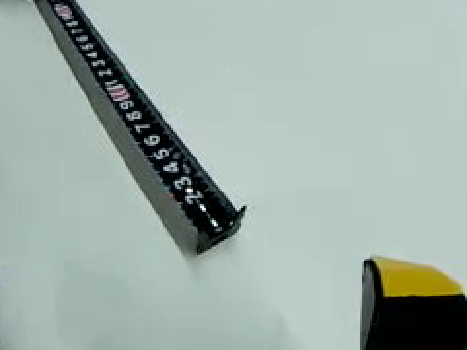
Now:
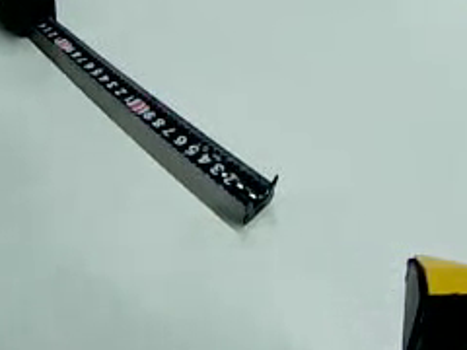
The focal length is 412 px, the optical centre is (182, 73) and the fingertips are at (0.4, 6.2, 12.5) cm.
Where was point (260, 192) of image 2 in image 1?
[223, 221]
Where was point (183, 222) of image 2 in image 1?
[138, 236]
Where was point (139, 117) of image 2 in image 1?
[114, 105]
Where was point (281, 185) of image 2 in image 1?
[249, 215]
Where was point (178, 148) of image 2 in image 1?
[145, 149]
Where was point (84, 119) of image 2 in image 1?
[64, 97]
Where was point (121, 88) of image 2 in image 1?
[107, 69]
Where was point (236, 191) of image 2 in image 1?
[196, 214]
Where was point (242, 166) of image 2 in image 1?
[211, 185]
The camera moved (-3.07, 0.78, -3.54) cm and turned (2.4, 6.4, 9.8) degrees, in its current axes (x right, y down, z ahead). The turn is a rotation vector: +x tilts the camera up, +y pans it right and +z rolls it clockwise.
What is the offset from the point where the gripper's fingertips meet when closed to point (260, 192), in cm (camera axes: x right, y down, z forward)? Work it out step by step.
In image 1: (223, 221)
Lens distortion: small
With the camera's turn undone = (223, 221) rotated by (-2.4, -6.4, -9.8) degrees = (204, 234)
Parallax in x = 204 − 260 = -56 px
Pixels from centre = 204 − 182 = 22 px
Depth = (focal length × move right − pixels from centre × move ahead) / parallax = (412 × (-3.07) − 22 × (-3.54)) / (-56) = (-1264.84 − (-77.88)) / (-56) = -1186.96 / (-56) = 21.2 cm
Right of the camera ≈ 4.2 cm
Down from the camera ≈ 6.4 cm
Offset = (right, down, depth) − fingertips = (4.2, 6.4, 21.2) − (0.4, 6.2, 12.5) = (3.8, 0.2, 8.7) cm
Is that point where the fingertips would close? no
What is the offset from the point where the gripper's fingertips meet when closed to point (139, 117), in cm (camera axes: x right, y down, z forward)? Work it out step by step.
In image 1: (114, 105)
Lens distortion: small
With the camera's turn undone = (114, 105) rotated by (-2.4, -6.4, -9.8) degrees = (74, 139)
Parallax in x = 74 − 139 = -65 px
Pixels from centre = 74 − 182 = -108 px
Depth = (focal length × move right − pixels from centre × move ahead) / parallax = (412 × (-3.07) − (-108) × (-3.54)) / (-65) = (-1264.84 − 382.32) / (-65) = -1647.16 / (-65) = 25.3 cm
Right of the camera = (x − centre x) × depth / focal length = (139 − 182) × 25.3 / 412 = -2.6 cm
Down from the camera = (y − centre y) × depth / focal length = (117 − 73) × 25.3 / 412 = 2.7 cm
Offset = (right, down, depth) − fingertips = (-2.6, 2.7, 25.3) − (0.4, 6.2, 12.5) = (-3.0, -3.5, 12.8) cm
Is that point where the fingertips would close? no
